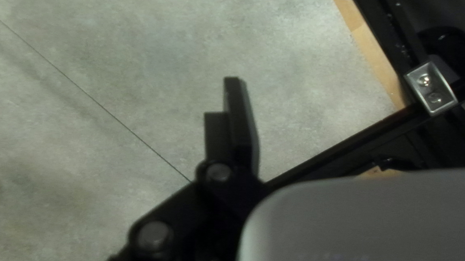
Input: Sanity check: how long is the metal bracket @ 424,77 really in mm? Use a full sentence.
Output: In the real world, the longest dimension of the metal bracket @ 424,77 is about 34 mm.
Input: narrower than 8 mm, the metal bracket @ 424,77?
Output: no
